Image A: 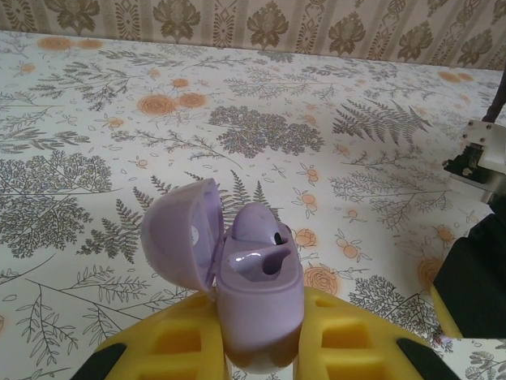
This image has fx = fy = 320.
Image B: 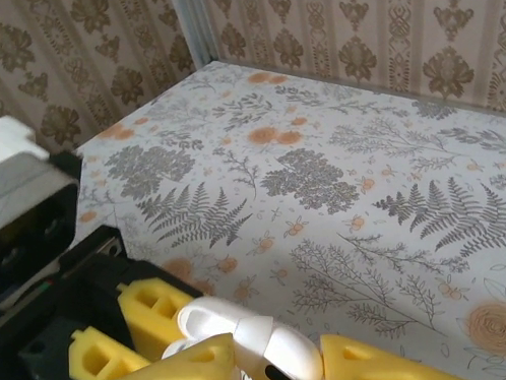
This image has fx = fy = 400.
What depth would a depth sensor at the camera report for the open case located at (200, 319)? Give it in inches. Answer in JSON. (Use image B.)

{"value_in": 6.4}

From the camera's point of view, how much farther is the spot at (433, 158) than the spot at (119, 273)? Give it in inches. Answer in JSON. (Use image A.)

{"value_in": 6.1}

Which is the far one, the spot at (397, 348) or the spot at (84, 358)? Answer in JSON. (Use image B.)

{"value": "spot at (397, 348)"}

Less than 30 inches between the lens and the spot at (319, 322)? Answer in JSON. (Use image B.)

{"value": true}

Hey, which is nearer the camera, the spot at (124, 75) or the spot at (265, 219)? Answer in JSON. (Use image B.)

{"value": "spot at (265, 219)"}

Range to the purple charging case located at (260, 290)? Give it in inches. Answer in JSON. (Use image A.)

{"value_in": 2.5}

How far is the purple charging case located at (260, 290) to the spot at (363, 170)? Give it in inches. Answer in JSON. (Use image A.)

{"value_in": 11.8}

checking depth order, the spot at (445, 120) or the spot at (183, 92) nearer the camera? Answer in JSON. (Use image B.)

{"value": "spot at (445, 120)"}

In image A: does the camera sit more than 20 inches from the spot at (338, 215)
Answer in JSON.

{"value": false}

